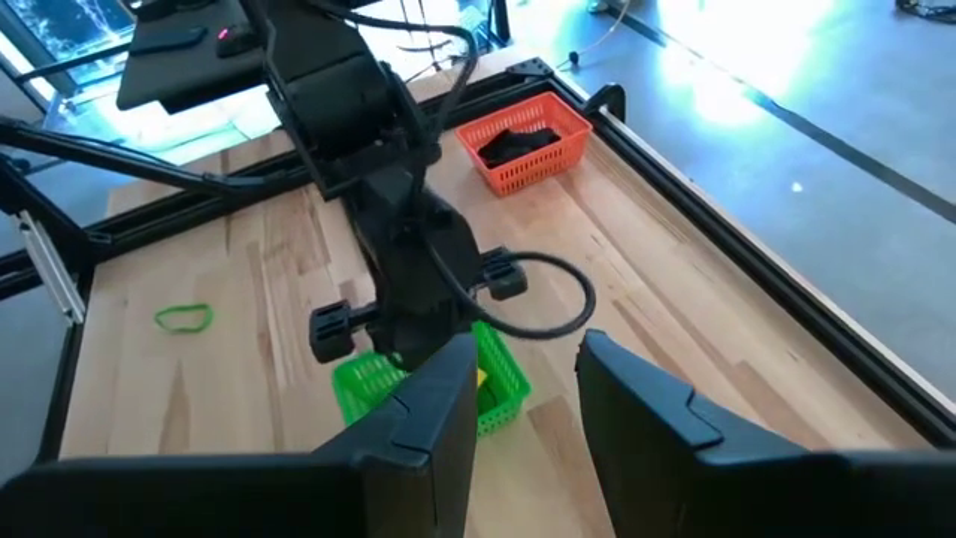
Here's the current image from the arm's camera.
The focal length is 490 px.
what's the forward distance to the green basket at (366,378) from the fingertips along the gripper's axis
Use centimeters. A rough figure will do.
30 cm

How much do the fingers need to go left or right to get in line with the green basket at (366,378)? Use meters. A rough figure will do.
0.13 m to the left

